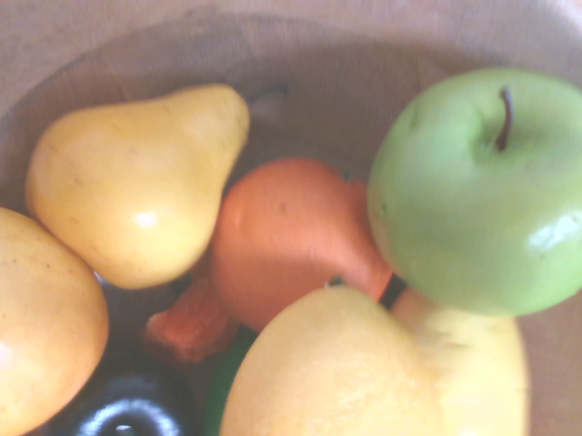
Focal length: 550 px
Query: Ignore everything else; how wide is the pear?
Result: around 71 mm
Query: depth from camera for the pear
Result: around 190 mm
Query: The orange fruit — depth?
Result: around 203 mm
